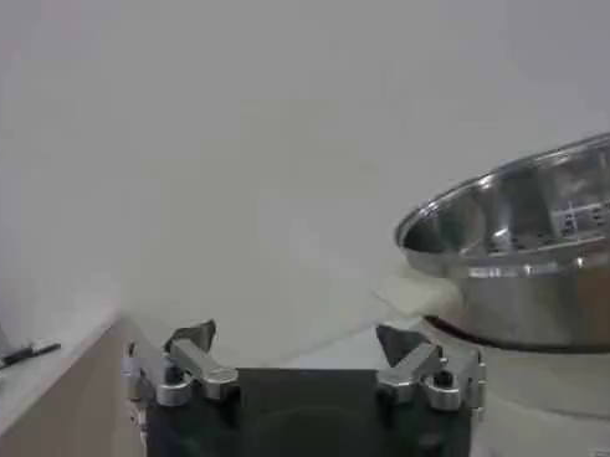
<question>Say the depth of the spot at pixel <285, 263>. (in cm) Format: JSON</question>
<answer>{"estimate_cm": 71.7}</answer>
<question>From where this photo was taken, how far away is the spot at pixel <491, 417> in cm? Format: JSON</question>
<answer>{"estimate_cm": 37.0}</answer>
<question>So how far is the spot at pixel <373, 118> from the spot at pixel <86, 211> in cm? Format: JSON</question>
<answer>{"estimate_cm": 51.4}</answer>
